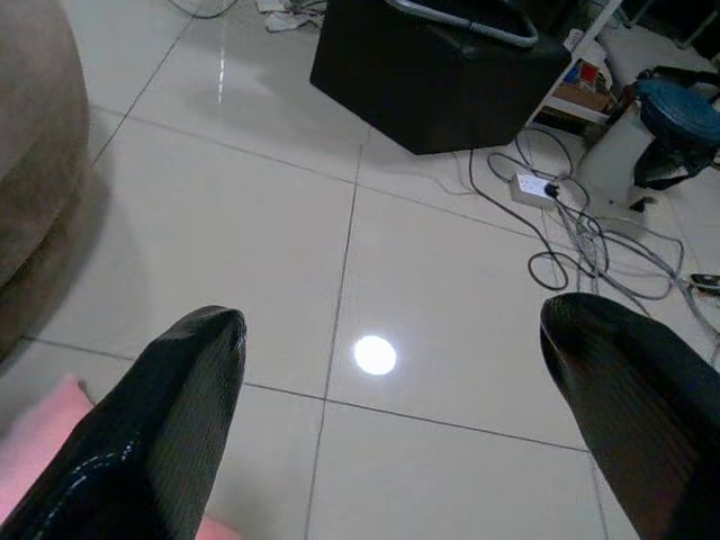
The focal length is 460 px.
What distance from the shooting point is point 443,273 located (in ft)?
3.462

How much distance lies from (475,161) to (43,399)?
1155mm

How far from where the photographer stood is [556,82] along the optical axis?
1.294m

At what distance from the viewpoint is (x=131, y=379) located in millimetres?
68

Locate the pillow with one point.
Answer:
[33, 439]

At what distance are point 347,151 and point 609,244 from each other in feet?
2.597

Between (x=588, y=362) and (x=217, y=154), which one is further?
(x=217, y=154)

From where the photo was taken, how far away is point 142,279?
2.791 ft

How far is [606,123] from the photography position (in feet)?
4.867

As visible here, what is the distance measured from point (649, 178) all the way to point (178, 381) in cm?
148.2

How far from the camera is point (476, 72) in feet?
3.550

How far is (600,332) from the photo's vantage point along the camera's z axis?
3.23 inches

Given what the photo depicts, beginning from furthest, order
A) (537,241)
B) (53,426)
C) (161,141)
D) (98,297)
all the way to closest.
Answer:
1. (537,241)
2. (161,141)
3. (98,297)
4. (53,426)

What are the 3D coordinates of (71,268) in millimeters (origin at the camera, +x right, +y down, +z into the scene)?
(-520, 2, 828)

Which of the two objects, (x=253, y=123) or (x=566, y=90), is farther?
(x=566, y=90)

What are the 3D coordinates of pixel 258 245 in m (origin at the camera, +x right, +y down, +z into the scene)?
(-0.209, -0.044, 0.954)

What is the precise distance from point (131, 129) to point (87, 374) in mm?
567

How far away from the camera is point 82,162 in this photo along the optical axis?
28.87 inches
